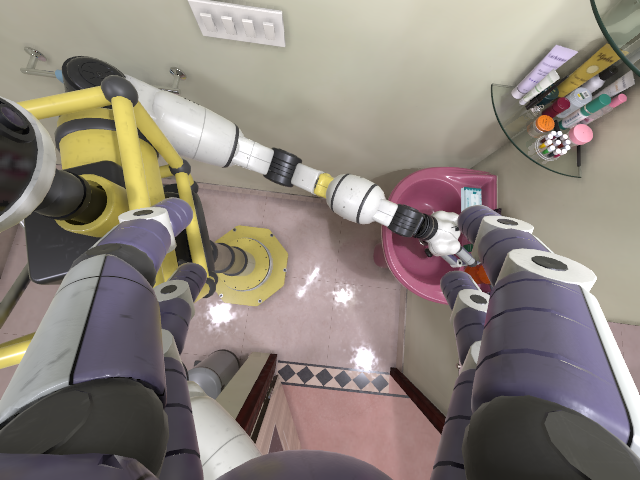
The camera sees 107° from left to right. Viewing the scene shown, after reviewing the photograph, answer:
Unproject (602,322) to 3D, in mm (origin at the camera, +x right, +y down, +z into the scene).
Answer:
(85, 25, 72)

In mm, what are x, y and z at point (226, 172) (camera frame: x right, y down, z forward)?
(-592, -428, 1522)

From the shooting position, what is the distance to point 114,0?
581 millimetres

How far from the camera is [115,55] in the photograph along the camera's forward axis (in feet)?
2.424

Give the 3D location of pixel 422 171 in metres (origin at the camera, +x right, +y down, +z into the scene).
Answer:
(0.427, -0.285, 1.001)

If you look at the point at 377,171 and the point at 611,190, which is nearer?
the point at 611,190

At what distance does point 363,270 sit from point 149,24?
5.296ft

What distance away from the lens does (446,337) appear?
1.162 m

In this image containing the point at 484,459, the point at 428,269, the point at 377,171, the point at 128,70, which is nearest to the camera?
the point at 484,459

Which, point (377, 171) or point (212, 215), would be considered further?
point (212, 215)

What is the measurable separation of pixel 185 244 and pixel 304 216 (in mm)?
1230

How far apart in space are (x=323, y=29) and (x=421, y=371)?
5.185 ft

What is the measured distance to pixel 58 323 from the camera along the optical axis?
0.212 ft

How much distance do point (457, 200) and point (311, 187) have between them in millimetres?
630

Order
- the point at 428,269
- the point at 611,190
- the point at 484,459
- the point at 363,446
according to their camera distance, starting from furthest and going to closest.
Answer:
1. the point at 363,446
2. the point at 428,269
3. the point at 611,190
4. the point at 484,459

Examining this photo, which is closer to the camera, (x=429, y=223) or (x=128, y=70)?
(x=429, y=223)

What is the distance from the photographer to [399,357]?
165.7 centimetres

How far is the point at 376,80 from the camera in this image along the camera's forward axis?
71.7cm

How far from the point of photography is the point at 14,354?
0.365 meters

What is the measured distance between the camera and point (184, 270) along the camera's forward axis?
0.201 m

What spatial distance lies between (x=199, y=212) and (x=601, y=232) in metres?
1.056

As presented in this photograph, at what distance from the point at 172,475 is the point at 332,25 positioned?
0.781 meters

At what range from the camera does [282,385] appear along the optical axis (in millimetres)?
1648
